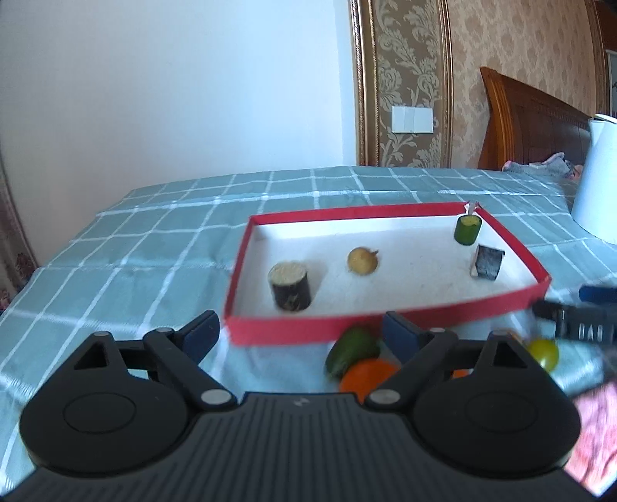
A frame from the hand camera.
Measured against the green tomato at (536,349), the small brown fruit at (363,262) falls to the left in the image.
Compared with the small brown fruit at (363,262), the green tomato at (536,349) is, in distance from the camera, closer.
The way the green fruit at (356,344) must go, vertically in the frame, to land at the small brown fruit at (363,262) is up.
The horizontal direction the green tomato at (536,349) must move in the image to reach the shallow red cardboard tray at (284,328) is left.
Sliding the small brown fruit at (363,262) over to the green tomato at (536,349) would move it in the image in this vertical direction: down.
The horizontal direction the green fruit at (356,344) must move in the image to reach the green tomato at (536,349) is right.
